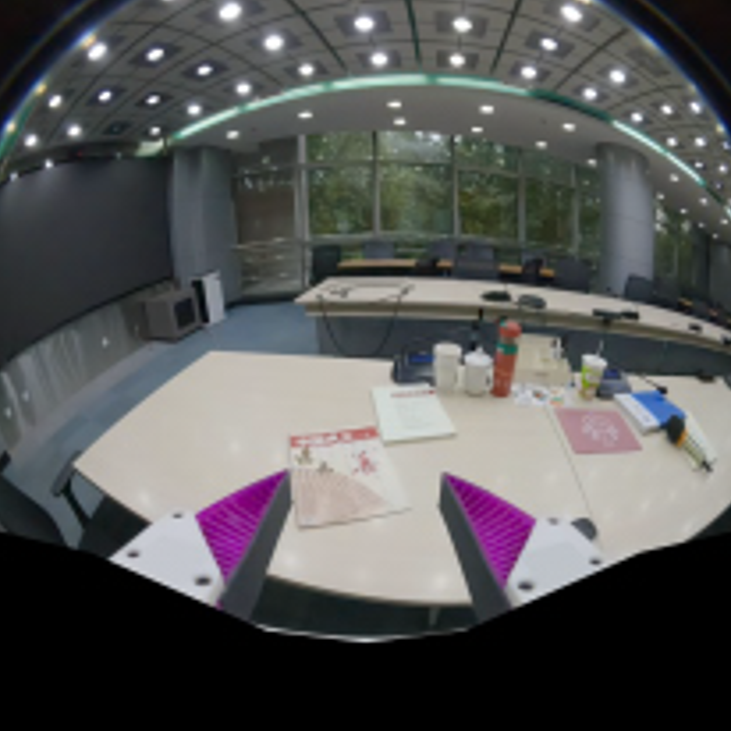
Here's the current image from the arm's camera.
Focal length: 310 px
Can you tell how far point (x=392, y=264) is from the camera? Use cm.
about 368.7cm
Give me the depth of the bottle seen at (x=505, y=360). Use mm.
about 836mm
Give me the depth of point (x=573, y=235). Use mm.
about 4676mm
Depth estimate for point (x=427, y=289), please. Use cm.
about 230.4cm
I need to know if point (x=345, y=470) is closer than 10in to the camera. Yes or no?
no
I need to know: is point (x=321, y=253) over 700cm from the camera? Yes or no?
no
